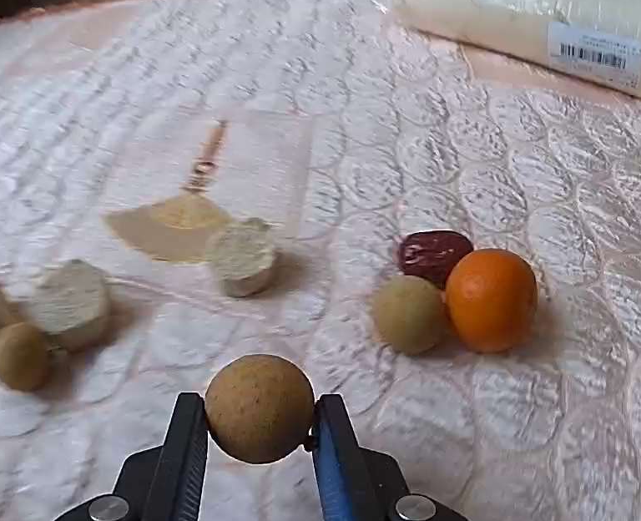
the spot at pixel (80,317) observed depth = 16.6 centimeters
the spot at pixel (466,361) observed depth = 16.3 centimeters
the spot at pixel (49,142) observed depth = 27.7 centimeters
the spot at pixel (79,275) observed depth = 17.5 centimeters
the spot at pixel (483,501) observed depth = 13.0 centimeters
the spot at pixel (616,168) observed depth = 22.7 centimeters
